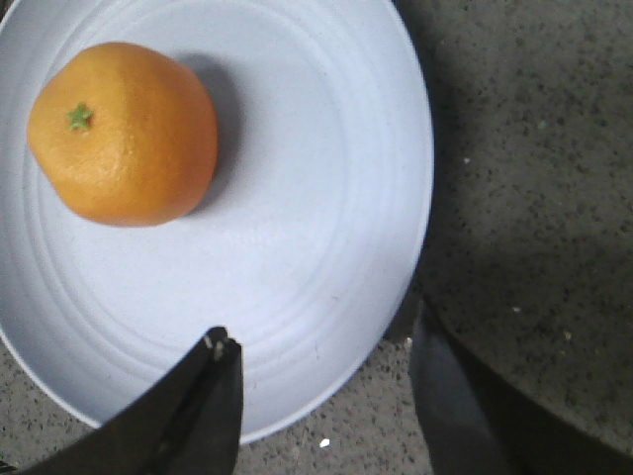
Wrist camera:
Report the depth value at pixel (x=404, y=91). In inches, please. Approx. 7.0 in.
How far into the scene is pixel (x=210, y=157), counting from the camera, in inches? Approx. 7.8 in.
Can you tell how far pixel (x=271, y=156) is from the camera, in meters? Approx. 0.222 m.
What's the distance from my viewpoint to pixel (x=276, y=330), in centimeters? Approx. 21.7 cm.
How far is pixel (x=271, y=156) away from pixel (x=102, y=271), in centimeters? Approx. 10.6 cm.
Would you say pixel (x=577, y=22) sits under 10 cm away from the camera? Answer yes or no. No.
